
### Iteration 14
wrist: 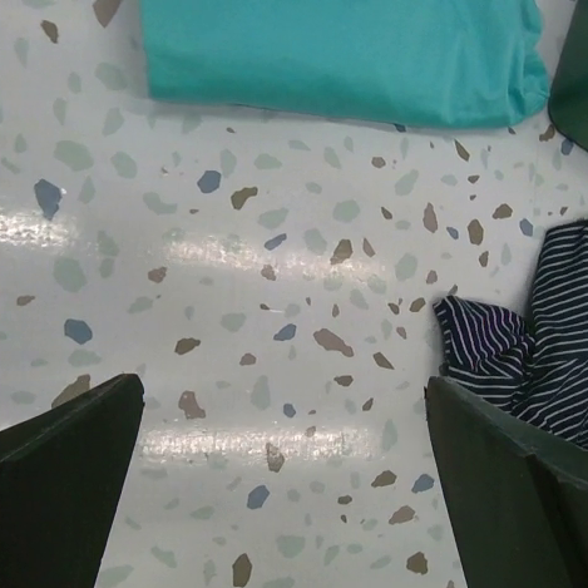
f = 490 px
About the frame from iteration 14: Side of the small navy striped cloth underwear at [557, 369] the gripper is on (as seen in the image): left

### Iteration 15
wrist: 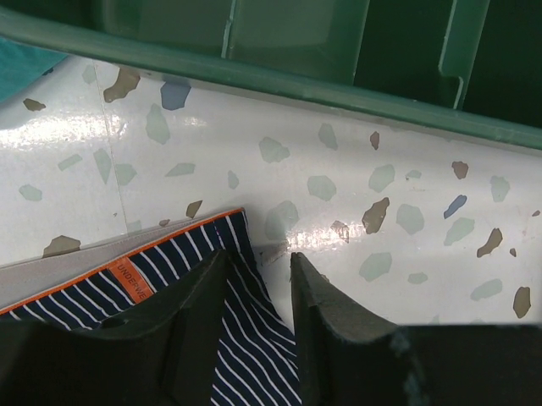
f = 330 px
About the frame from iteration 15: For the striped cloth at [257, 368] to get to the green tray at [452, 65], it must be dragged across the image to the right.
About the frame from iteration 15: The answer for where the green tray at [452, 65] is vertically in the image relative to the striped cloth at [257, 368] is up.
